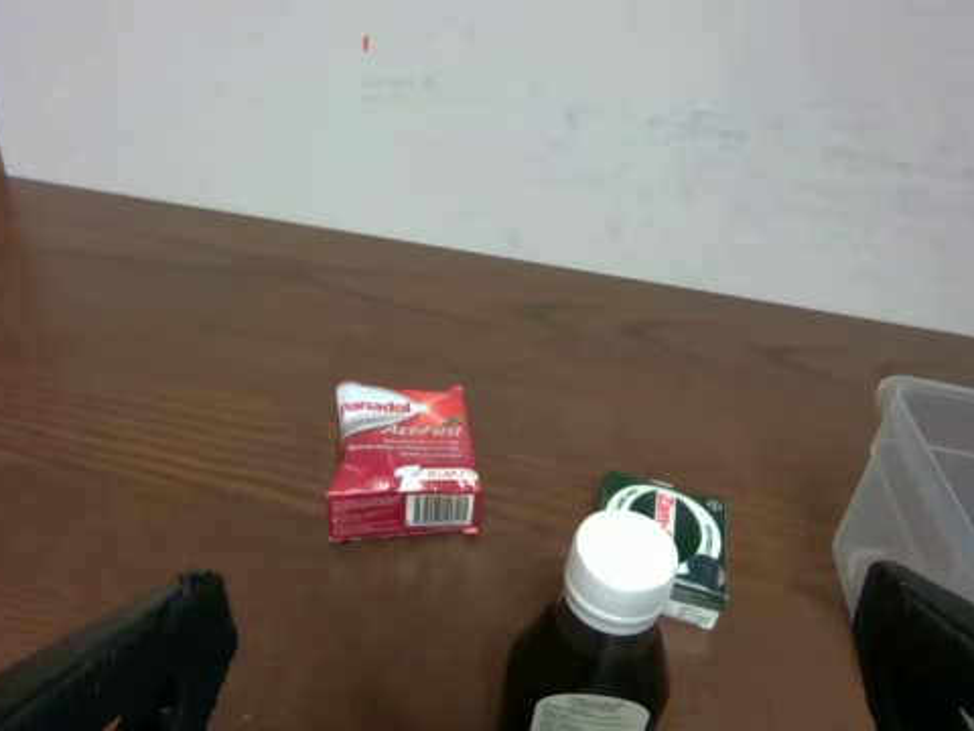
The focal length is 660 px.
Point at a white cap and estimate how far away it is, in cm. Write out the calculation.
Location: (619, 569)
Edges: (605, 632), (634, 514)
Apparent span = sqrt((634 - 605)^2 + (632 - 514)^2) = 122 px
Real span: about 3.3 cm
Depth = focal length * real span / apparent span = 660 * 3.3 / 122 = 17.9 cm
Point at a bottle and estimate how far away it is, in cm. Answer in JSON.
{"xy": [585, 667], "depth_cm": 18.7}
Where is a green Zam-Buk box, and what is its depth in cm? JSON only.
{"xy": [688, 514], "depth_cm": 31.8}
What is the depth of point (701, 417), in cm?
44.1
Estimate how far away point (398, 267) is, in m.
0.577
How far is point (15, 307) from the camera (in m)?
0.443
